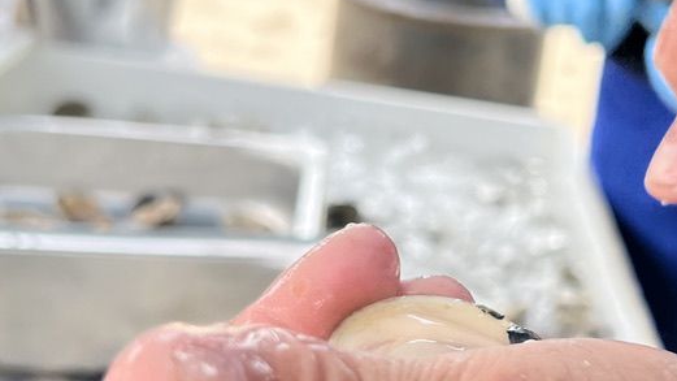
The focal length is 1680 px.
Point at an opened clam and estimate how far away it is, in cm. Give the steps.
Position in the image: (426, 325)
Edge pixels: (333, 330), (536, 334)
Span in pixels = sqrt((536 - 333)^2 + (334 - 330)^2) = 203 px
True span ≈ 4.4 cm
Distance from the camera = focal length * true span / span in pixels = 1680 * 4.4 / 203 = 36.4 cm
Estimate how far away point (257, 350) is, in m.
0.299
